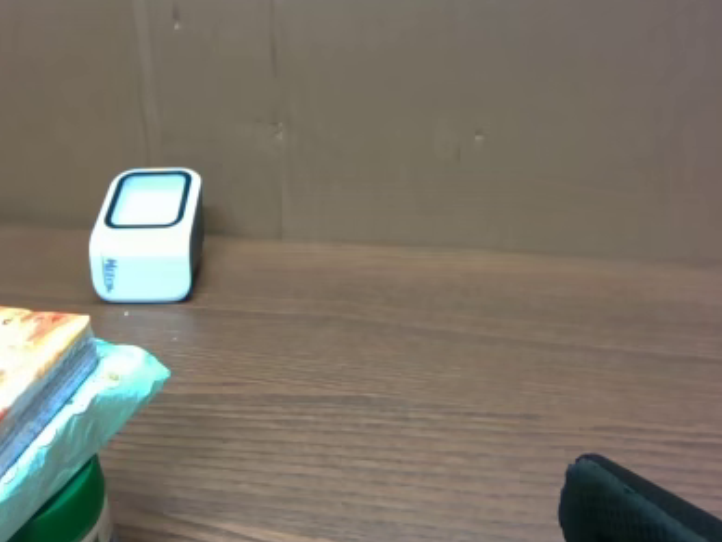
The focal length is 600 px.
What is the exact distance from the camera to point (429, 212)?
622 mm

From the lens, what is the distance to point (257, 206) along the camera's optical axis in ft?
2.111

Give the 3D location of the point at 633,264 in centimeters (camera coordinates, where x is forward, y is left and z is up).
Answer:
(61.0, -25.5, 0.7)

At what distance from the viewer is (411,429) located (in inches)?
15.11

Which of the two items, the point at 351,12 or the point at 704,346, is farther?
the point at 351,12

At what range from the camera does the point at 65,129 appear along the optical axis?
2.074ft

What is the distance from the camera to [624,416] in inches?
15.94

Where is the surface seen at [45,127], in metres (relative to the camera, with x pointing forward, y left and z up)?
(0.634, 0.356, 0.163)

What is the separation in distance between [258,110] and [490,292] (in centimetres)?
28.4

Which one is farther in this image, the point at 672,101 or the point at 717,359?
the point at 672,101

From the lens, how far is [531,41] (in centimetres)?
54.1

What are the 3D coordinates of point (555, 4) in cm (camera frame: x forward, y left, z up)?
(52.7, -16.1, 22.4)

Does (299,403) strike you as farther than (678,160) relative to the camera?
No

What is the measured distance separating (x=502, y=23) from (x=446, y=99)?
78 mm

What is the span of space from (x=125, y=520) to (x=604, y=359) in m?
0.344

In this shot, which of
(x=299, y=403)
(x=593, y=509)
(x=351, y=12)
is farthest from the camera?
(x=351, y=12)

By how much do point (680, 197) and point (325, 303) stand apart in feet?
1.105

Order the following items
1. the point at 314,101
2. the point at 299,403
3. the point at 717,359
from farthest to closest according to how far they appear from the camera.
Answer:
the point at 314,101
the point at 717,359
the point at 299,403

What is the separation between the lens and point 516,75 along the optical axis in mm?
555

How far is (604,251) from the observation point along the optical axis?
24.30 inches

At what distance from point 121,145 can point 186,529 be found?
0.460m

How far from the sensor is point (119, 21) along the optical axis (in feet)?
1.880

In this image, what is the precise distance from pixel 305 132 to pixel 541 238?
0.255 m
